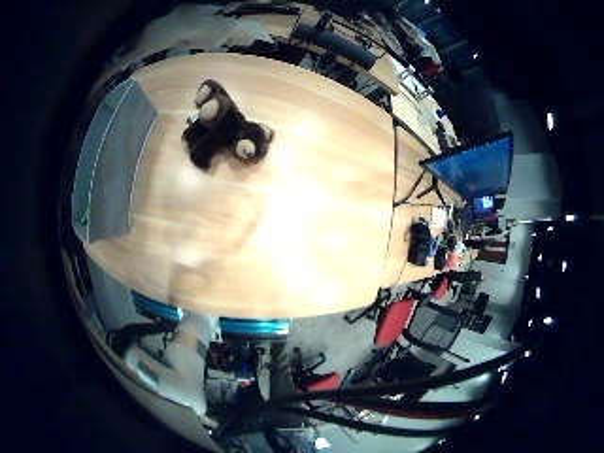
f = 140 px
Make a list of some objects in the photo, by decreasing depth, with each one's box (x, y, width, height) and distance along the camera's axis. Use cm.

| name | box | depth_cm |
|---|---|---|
| red chair | [374, 296, 43, 51] | 86.6 |
| black bag | [434, 245, 13, 25] | 66.6 |
| black bag | [408, 219, 24, 47] | 52.7 |

